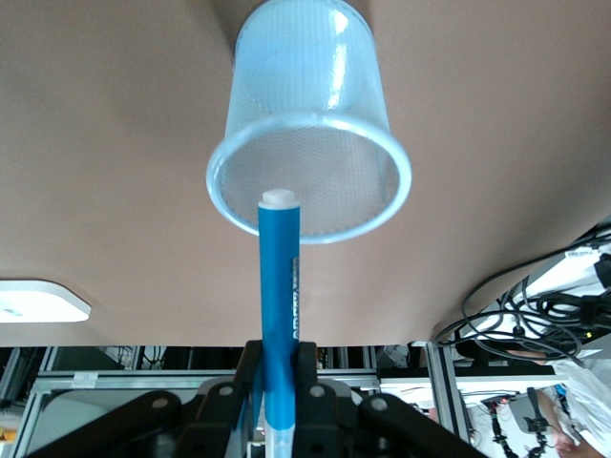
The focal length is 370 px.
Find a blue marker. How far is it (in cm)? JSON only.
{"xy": [279, 207], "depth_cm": 12.4}
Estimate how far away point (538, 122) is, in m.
0.258
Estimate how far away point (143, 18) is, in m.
0.189
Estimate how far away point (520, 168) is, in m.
0.300
